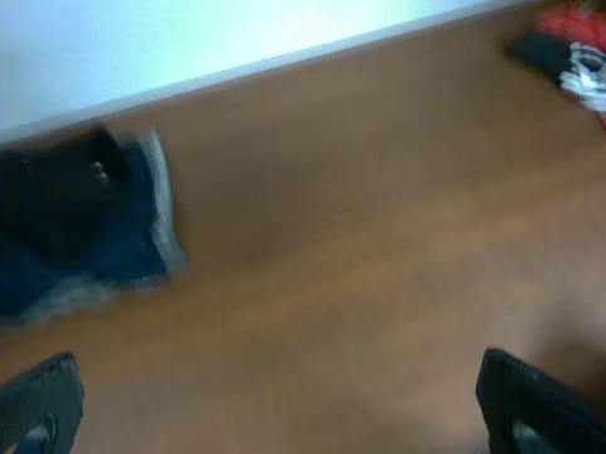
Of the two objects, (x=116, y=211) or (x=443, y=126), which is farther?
(x=443, y=126)

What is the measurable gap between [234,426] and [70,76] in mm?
614

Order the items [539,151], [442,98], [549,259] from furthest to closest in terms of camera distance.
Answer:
[442,98], [539,151], [549,259]

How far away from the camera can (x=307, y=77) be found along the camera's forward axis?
80.0 centimetres

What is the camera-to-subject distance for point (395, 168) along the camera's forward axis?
0.673 metres

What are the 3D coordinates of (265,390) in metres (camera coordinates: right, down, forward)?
(-0.044, 0.193, 0.482)

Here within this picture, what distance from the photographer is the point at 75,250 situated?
478 millimetres

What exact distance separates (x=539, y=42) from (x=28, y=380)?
0.977 meters

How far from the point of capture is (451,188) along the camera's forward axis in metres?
0.649

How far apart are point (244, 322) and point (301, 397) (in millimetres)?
117

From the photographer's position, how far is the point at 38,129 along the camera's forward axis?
0.717 metres

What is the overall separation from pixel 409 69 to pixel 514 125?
223 millimetres

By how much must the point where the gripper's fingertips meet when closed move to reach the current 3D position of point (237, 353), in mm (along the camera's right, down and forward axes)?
(-75, 123, 410)

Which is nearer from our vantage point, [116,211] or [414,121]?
[116,211]

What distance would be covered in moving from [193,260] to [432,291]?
330 millimetres

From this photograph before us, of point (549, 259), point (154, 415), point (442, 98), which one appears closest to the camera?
point (154, 415)

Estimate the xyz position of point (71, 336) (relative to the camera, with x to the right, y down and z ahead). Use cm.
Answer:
(-30.0, 14.1, 51.4)

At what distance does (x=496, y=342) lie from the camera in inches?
20.33

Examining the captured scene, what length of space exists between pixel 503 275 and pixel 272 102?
0.484 metres

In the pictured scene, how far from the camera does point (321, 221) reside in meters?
0.615

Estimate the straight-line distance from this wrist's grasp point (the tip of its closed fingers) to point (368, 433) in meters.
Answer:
0.420

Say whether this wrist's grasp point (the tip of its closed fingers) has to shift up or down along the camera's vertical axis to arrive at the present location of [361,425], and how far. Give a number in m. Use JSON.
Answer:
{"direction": "down", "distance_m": 0.190}

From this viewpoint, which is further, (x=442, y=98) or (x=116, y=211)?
(x=442, y=98)

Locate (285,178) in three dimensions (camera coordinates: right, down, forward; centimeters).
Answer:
(-2.8, -7.8, 66.0)

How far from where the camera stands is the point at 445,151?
692 millimetres

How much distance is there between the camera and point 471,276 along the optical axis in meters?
0.566

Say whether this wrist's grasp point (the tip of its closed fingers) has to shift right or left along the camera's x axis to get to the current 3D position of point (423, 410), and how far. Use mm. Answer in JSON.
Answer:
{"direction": "right", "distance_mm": 143}
